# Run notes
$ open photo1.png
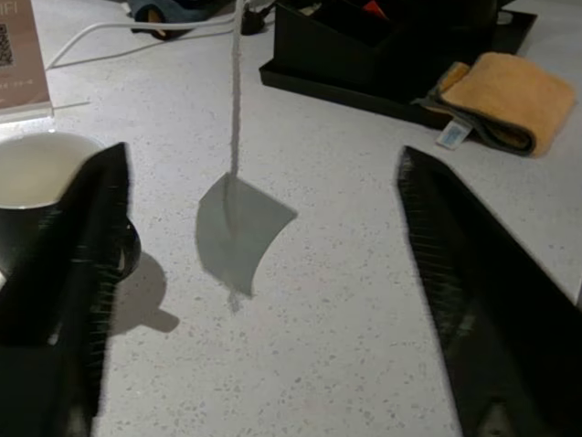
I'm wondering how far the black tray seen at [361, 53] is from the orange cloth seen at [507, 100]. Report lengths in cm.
14.8 cm.
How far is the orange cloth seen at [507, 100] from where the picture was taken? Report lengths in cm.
60.2 cm.
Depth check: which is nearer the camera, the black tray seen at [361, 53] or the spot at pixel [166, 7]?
The black tray seen at [361, 53].
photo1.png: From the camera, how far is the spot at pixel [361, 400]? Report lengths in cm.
35.9 cm.
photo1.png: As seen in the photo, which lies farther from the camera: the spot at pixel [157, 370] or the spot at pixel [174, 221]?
The spot at pixel [174, 221].
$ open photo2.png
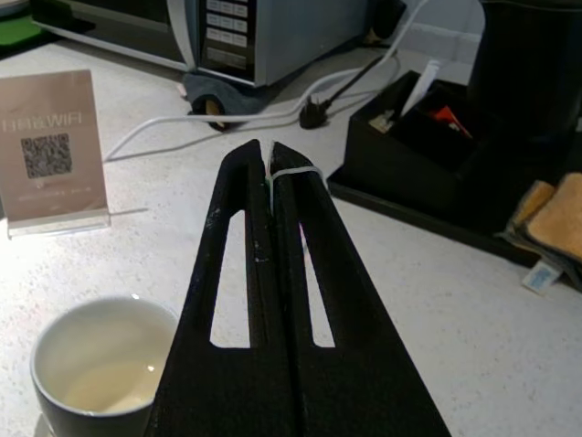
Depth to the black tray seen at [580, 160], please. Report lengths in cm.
72.4 cm.
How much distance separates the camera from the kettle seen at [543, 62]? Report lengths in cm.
67.3 cm.
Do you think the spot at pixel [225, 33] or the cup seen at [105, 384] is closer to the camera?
The cup seen at [105, 384].
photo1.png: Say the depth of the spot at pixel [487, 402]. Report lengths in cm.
9.6 cm.
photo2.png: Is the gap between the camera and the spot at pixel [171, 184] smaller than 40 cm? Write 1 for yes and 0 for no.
0
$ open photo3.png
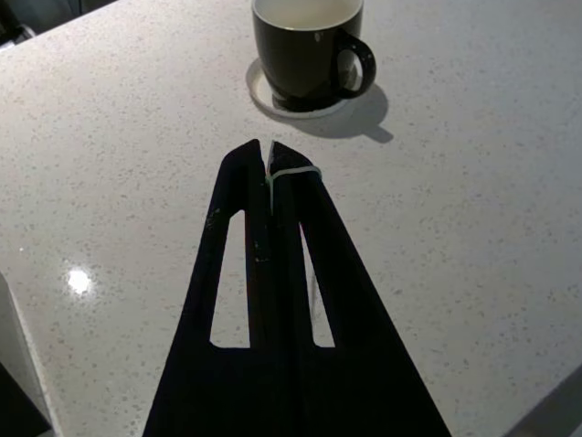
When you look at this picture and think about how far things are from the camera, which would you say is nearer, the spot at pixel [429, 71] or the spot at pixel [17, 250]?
The spot at pixel [17, 250].
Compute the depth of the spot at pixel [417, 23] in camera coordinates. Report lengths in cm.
62.6 cm.
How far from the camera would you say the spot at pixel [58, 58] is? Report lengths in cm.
60.6 cm.
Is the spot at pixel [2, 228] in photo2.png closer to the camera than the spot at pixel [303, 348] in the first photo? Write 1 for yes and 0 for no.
0
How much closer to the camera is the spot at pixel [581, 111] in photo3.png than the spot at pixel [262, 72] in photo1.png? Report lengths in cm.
12.2 cm.
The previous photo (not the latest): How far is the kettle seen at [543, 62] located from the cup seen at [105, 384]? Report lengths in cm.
56.7 cm.
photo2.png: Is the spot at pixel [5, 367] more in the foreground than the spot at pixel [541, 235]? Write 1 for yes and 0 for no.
1
